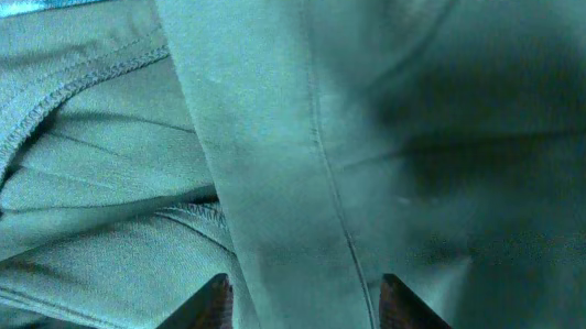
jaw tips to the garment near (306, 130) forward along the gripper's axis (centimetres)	4.8
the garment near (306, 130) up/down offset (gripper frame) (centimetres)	up: 2.7
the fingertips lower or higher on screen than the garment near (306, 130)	lower
